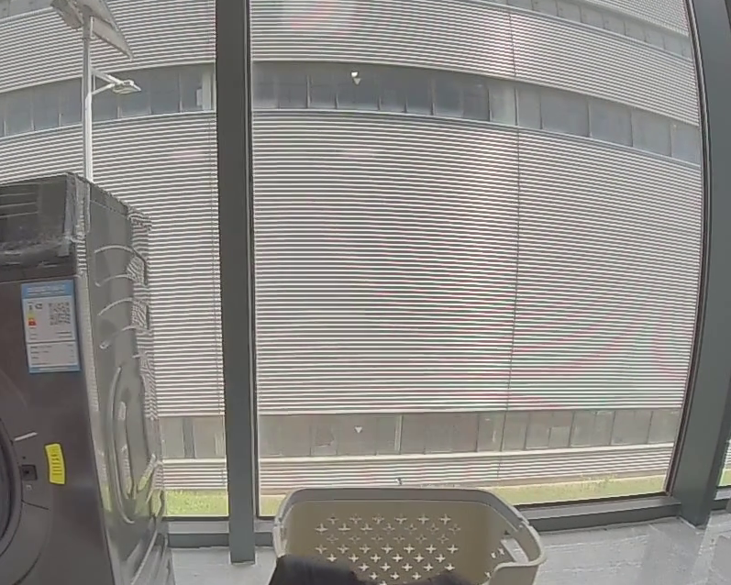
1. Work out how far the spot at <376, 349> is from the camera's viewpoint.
The depth is 123.9 cm.
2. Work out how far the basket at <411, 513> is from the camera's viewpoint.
The depth is 77.1 cm.
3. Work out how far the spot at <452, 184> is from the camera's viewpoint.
The depth is 126.3 cm.
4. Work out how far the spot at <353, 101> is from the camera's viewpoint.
The depth is 118.4 cm.
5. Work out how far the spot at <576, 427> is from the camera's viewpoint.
The depth is 140.2 cm.
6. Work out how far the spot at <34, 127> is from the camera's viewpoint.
The depth is 107.1 cm.
